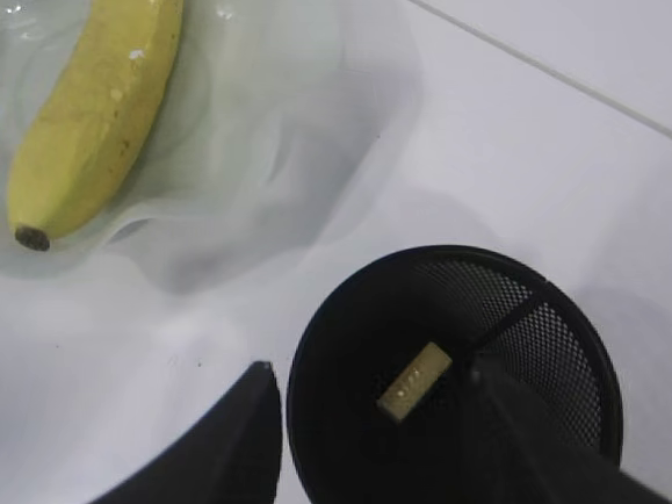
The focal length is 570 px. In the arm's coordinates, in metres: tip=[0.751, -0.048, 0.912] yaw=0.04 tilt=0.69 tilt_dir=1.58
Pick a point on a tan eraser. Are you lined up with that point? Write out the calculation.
Tan eraser: at (414, 381)
Where the gripper would land if lowered straight down: (356, 392)
Offset right in the image: about 0.022 m
Offset up in the image: about 0.003 m
Image right, in the arm's axes = (cos(yaw), sin(yaw)) = (cos(0.04), sin(0.04)) = (0.999, 0.040)
Image up, in the arm's axes = (-sin(yaw), cos(yaw)) = (-0.040, 0.999)
Move = offset right * image right + offset up * image up = 0.022 * (0.999, 0.040) + 0.003 * (-0.040, 0.999) = (0.022, 0.004) m
Goal = tip + move = (0.751, -0.048) + (0.022, 0.004) = (0.773, -0.044) m
Distance to move = sqrt(0.022^2 + 0.004^2) = 0.022 m
Lined up (within 0.02 m)? 0.022 >= 0.02, so no
